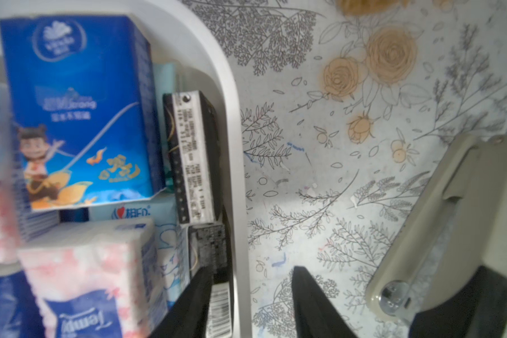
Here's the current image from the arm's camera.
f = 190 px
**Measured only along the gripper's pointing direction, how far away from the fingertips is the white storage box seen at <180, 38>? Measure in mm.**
35 mm

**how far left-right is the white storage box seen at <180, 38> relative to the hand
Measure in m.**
0.03 m left

